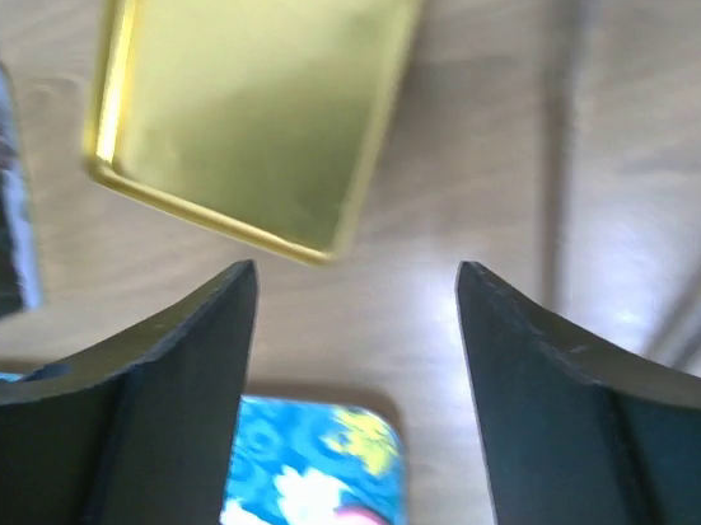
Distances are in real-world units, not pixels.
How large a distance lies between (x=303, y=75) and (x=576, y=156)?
0.496 feet

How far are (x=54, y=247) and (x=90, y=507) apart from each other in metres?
0.326

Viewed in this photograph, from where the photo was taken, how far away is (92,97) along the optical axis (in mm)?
317

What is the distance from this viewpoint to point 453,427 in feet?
0.906

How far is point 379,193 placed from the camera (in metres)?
0.274

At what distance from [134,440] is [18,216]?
32.8 cm

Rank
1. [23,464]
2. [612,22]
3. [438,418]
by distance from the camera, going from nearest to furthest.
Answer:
[23,464] → [612,22] → [438,418]

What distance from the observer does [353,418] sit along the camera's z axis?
0.945 feet

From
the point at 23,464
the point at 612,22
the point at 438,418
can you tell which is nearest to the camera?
the point at 23,464

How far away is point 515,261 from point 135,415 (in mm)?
222

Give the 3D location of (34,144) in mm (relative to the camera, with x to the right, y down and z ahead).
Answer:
(-211, -79, 334)

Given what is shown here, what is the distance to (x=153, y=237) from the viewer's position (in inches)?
12.41

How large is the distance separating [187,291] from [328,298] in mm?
93

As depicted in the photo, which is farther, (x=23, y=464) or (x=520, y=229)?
(x=520, y=229)

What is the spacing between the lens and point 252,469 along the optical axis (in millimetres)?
309

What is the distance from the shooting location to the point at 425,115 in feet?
0.864

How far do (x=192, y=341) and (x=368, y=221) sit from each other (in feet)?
0.627

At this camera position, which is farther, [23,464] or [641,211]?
[641,211]

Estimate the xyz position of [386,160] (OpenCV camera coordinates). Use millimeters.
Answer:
(19, -55, 271)

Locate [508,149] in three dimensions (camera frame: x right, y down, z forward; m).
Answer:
(0.081, -0.058, 0.255)

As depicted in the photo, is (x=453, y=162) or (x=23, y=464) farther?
(x=453, y=162)

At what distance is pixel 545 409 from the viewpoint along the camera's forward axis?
0.085 metres

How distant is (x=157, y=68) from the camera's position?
302 millimetres
